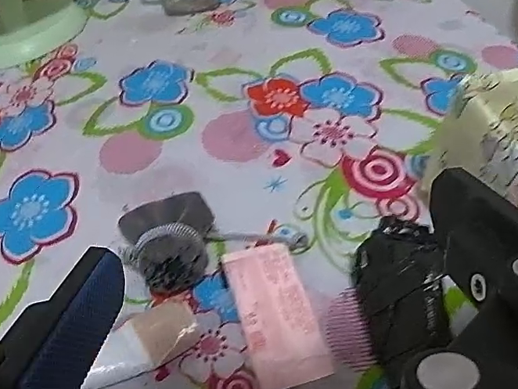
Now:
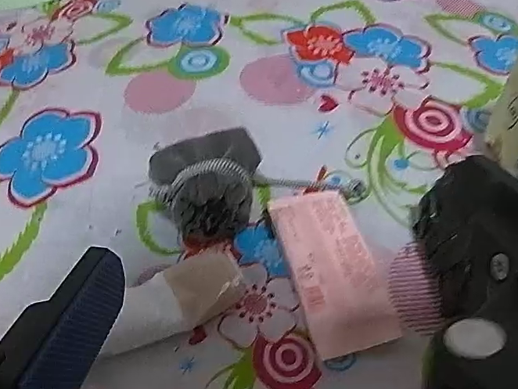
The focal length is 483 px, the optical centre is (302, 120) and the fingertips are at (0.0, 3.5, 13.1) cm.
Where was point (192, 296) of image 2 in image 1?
[155, 341]
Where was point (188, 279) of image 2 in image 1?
[152, 326]
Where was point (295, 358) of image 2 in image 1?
out of view
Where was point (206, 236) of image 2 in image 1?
[166, 289]
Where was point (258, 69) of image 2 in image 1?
[219, 126]
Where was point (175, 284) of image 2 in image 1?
[141, 331]
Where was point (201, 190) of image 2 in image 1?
[159, 251]
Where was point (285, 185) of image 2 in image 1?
[238, 238]
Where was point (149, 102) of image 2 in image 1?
[121, 162]
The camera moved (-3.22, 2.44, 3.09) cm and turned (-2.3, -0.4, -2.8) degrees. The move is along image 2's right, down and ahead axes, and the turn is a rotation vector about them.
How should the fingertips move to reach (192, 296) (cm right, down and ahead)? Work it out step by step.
Same point in image 1: (155, 341)
Lens distortion: too large to triangulate
Estimated depth ≈ 20.0 cm
Right of the camera ≈ -4.9 cm
Down from the camera ≈ 7.8 cm
From the fingertips = (right, down, depth) - fingertips = (-4.9, 7.8, 20.0) - (0.0, 3.5, 13.1) = (-4.9, 4.3, 6.9) cm
Is that point where the fingertips would close? no
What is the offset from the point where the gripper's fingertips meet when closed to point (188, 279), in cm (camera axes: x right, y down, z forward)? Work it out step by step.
Same point in image 1: (152, 326)
Lens distortion: too large to triangulate
Estimated depth ≈ 20.4 cm
Right of the camera ≈ -5.1 cm
Down from the camera ≈ 7.1 cm
From the fingertips = (right, down, depth) - fingertips = (-5.1, 7.1, 20.4) - (0.0, 3.5, 13.1) = (-5.1, 3.6, 7.3) cm
Is that point where the fingertips would close? no
